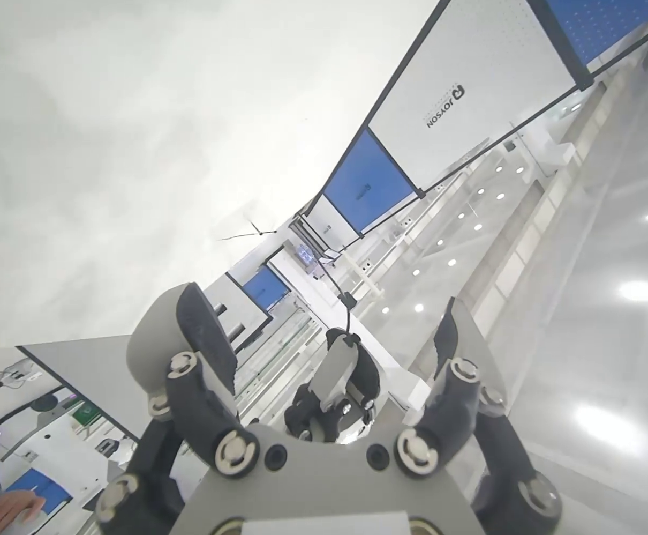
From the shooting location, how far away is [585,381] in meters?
2.469

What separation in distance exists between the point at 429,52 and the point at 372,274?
3643 millimetres

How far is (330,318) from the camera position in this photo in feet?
12.746

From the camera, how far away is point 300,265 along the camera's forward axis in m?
4.011

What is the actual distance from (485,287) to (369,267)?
80.95 inches

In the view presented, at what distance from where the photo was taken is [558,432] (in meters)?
2.375

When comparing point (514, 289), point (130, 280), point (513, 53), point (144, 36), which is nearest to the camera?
point (144, 36)

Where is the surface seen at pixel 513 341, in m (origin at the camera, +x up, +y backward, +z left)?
(-1.065, -3.384, -2.761)

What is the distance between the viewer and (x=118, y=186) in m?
0.172

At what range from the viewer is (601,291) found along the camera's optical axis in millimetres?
2863

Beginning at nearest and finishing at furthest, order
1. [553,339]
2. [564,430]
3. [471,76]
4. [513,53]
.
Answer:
[513,53], [471,76], [564,430], [553,339]

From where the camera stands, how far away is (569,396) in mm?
2497

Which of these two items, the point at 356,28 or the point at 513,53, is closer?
the point at 356,28

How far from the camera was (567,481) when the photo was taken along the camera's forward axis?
2.067 meters

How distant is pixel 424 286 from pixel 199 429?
16.847 ft

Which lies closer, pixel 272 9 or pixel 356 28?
pixel 272 9

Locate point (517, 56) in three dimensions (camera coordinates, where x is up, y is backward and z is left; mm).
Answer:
(1299, -1511, -1186)

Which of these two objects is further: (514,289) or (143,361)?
(514,289)

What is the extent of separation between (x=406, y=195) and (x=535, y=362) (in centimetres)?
276.4

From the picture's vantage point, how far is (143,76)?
12.9cm

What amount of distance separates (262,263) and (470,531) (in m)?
3.845

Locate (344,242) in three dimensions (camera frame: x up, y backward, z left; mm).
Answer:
(389, -3803, -328)

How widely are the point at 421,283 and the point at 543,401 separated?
8.590 ft
